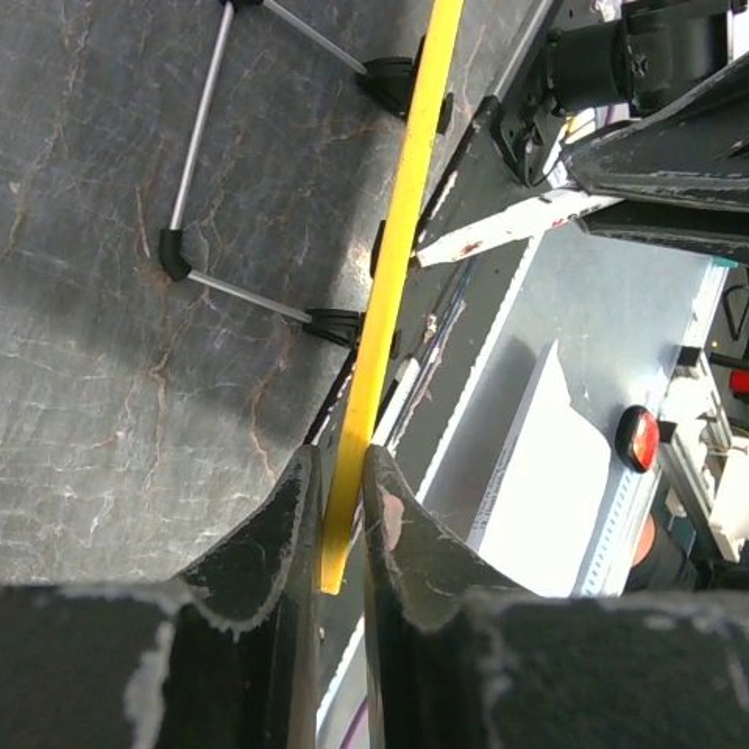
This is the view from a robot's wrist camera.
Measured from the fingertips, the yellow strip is 76 millimeters away.
